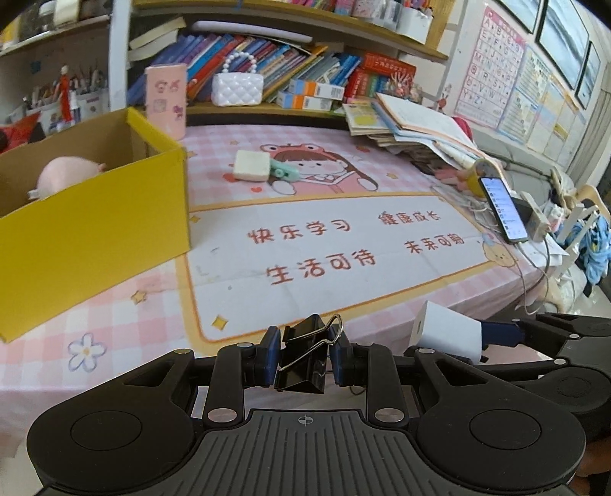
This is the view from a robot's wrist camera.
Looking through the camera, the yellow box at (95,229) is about 18.5 cm away.
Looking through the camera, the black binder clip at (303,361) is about 12.1 cm away.
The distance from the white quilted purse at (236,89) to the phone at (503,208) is 65.8 cm.
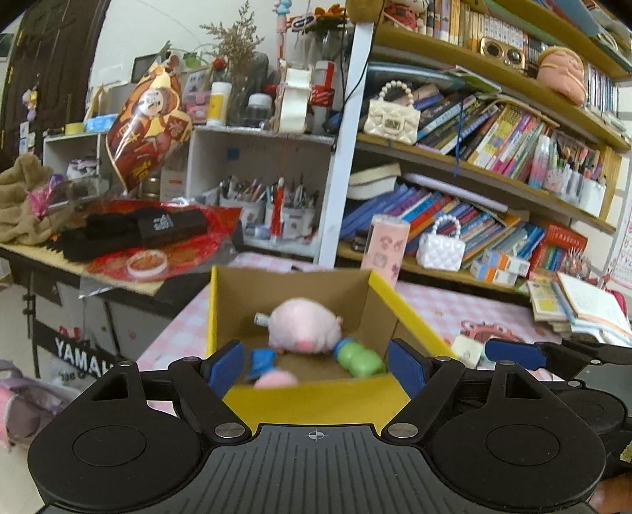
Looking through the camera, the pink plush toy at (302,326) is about 36.1 cm away.
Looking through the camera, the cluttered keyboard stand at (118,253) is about 52.2 cm away.
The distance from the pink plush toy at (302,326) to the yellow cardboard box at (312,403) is 14.8 cm.
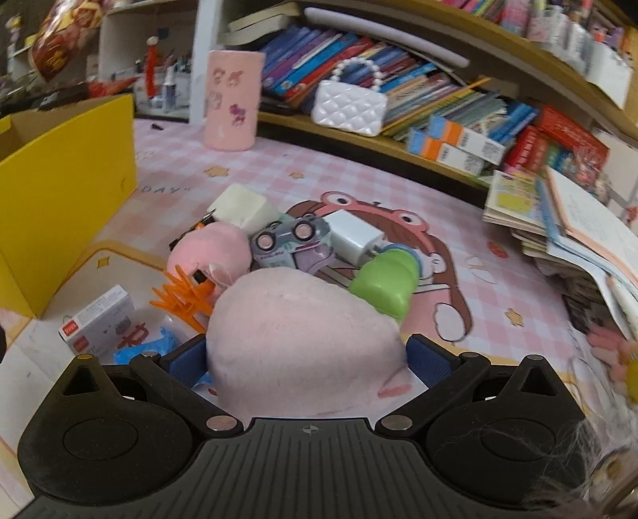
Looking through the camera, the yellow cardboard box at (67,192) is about 17.9 cm away.
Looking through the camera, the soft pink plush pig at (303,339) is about 11.0 cm away.
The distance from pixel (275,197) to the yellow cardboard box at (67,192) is 22.9 cm.
